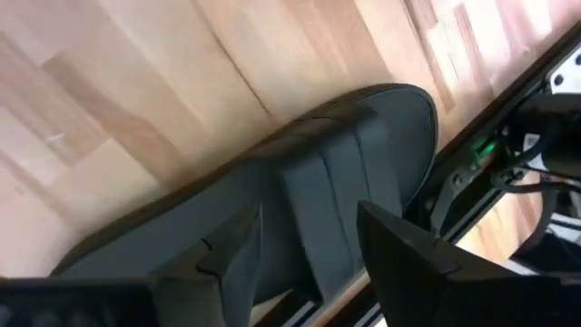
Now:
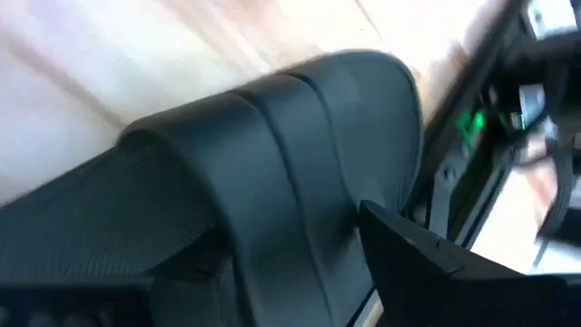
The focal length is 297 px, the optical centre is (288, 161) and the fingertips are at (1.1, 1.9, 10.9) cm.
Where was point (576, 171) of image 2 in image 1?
[560, 205]
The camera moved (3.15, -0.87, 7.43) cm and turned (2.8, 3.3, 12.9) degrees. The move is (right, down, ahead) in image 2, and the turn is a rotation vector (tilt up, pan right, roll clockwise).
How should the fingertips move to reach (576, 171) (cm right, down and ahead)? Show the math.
In image 1: (560, 205)
Lens distortion: small
Without the rotation = (560, 205) rotated by (-2.8, -3.3, -12.9) degrees = (535, 160)
Parallax in x = 535 - 576 = -41 px
Pixels from centre = 535 - 288 = 247 px
Depth = (focal length × move right - pixels from centre × move ahead) / parallax = (297 × 3.15 - 247 × 7.43) / (-41) = (935.55 - 1835.21) / (-41) = -899.66 / (-41) = 21.9 cm
Right of the camera ≈ 21.5 cm
Down from the camera ≈ 0.7 cm
From the fingertips = (right, down, depth) - fingertips = (21.5, 0.7, 21.9) - (1.1, 1.9, 10.9) = (20.4, -1.2, 11.0) cm
If I closed now, would that point be between the fingertips? no
